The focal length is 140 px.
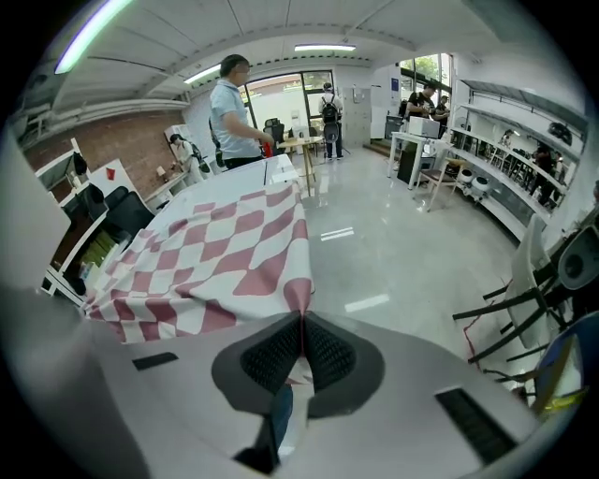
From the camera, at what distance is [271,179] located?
56.9 centimetres

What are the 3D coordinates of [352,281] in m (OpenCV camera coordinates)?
(0.409, 0.304, 1.094)

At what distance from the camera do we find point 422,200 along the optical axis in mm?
1677

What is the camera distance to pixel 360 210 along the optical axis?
5.651ft

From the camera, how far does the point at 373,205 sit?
175.5 cm

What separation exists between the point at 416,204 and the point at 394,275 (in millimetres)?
1296

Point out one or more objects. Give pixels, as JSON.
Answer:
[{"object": "pale blue shirt", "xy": [232, 103]}]

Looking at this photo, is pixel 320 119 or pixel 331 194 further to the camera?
pixel 320 119

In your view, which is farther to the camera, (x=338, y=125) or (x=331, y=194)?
(x=338, y=125)

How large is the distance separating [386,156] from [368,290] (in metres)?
4.046

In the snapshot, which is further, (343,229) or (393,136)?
(393,136)

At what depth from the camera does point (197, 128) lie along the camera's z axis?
3346 mm

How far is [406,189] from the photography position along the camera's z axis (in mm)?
1938

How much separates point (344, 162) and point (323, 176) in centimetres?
105.2

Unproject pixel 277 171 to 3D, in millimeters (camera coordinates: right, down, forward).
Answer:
(-115, -343, 635)

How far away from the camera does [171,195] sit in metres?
2.168

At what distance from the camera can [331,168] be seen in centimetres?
293.7

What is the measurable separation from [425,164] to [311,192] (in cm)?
195.8
